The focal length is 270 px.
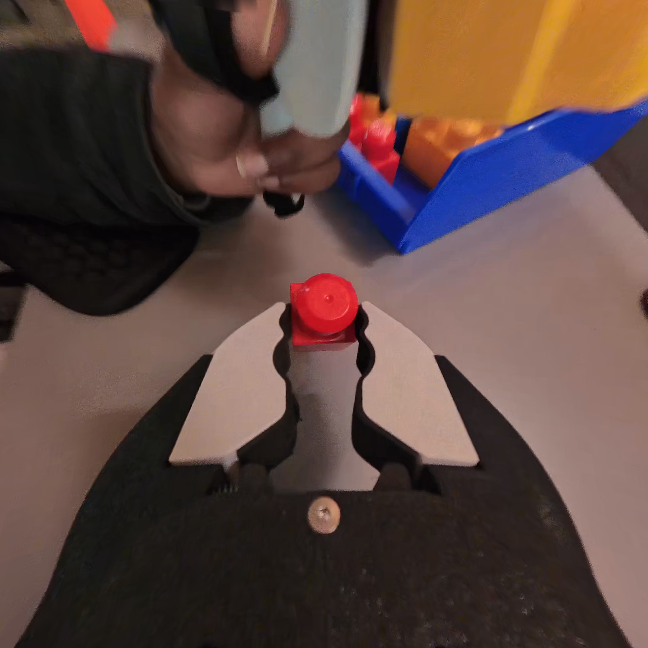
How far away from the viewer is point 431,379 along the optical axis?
0.275ft

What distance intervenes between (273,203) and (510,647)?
0.19 meters

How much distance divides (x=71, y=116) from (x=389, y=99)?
0.19 m

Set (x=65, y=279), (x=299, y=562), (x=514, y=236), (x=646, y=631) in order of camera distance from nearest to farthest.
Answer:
(x=299, y=562) < (x=646, y=631) < (x=65, y=279) < (x=514, y=236)

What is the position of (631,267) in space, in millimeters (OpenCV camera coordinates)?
(274, -50, 243)

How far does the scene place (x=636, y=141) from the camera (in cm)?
31.6

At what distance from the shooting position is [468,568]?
0.04m

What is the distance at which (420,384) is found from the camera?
82 millimetres

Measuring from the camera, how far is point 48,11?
1982 millimetres

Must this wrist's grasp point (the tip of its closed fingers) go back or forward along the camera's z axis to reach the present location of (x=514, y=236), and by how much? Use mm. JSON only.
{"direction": "forward", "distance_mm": 112}

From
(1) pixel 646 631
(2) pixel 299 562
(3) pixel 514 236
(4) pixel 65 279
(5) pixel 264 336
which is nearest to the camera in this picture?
(2) pixel 299 562

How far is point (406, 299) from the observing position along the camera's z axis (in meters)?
0.23

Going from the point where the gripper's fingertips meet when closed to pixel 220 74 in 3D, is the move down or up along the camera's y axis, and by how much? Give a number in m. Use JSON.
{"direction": "up", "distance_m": 0.070}

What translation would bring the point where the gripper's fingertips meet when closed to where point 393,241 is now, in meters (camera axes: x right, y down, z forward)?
(0.056, -0.058, 0.076)

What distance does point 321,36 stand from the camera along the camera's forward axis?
7.4cm

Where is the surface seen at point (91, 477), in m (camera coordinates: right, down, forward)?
(-0.147, 0.097, 0.171)

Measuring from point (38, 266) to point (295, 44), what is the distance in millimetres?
259

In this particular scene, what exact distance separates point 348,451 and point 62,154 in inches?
10.46

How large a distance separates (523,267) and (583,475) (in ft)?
0.53

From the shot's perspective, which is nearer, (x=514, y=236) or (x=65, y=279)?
(x=65, y=279)

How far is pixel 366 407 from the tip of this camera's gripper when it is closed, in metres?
0.08

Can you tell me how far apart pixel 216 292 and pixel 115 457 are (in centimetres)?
18.0

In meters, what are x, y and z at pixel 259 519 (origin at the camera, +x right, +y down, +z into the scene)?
(-0.012, 0.035, 0.049)

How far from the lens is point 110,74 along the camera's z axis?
0.492ft

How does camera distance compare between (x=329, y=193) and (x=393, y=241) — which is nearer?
(x=393, y=241)

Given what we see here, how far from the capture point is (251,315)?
0.720 ft
